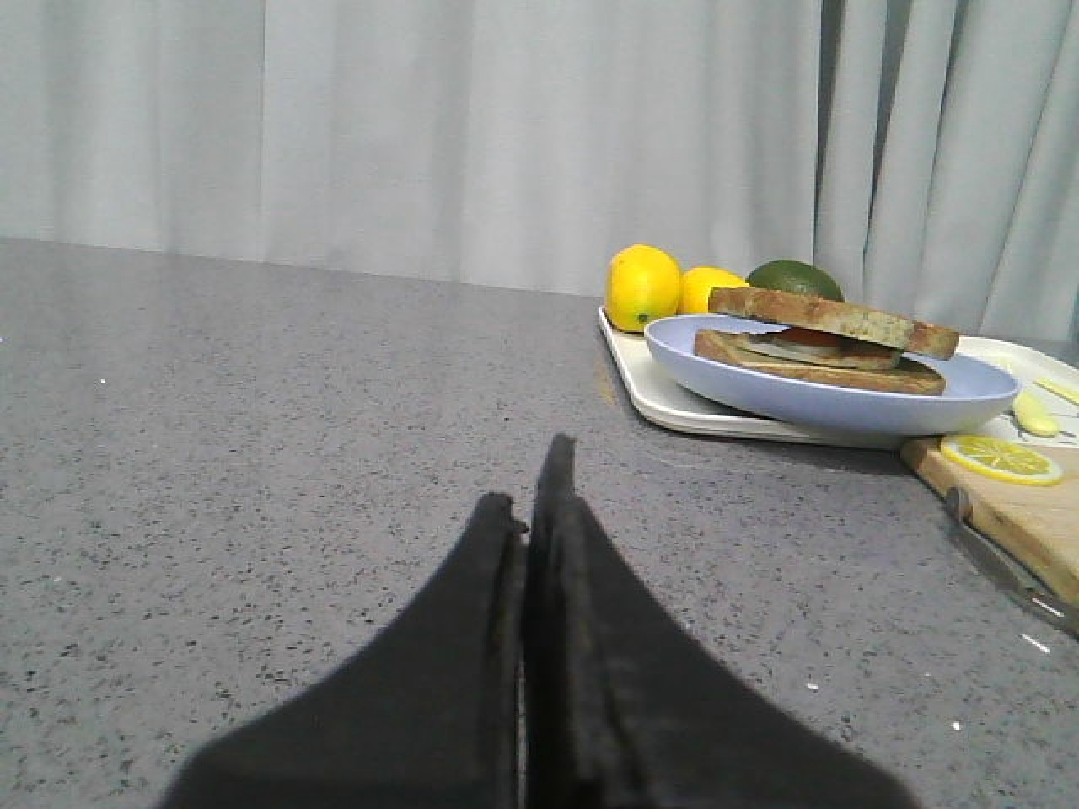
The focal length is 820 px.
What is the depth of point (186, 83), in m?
0.721
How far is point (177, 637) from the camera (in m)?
0.261
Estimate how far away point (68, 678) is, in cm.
23.9
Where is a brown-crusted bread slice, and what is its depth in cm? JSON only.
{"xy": [855, 321], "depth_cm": 48.8}
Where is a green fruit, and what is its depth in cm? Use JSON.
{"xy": [784, 273], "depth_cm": 66.9}
